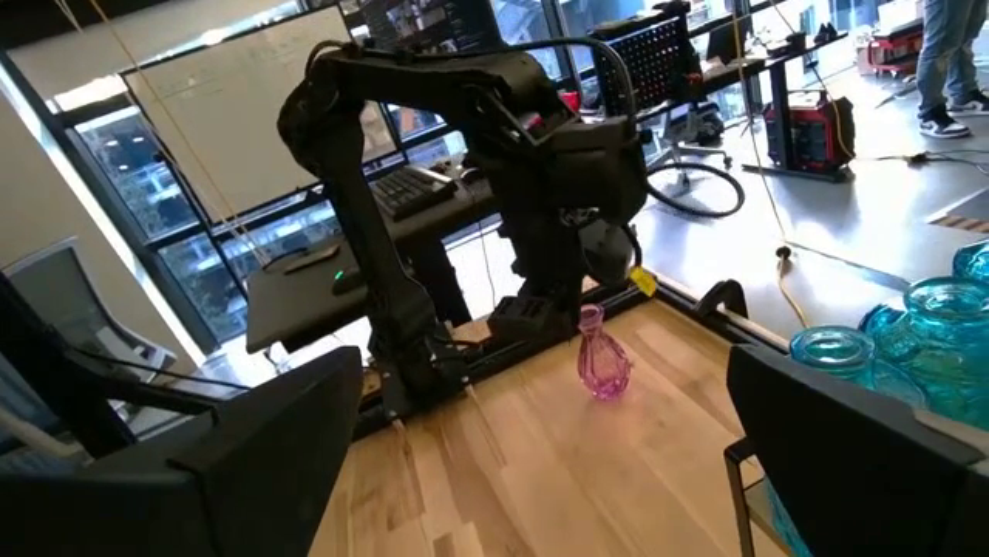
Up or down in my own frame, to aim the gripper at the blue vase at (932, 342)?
down
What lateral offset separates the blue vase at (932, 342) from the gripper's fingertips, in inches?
right by 6.8 inches
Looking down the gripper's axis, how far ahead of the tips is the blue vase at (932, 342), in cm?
9.4 centimeters
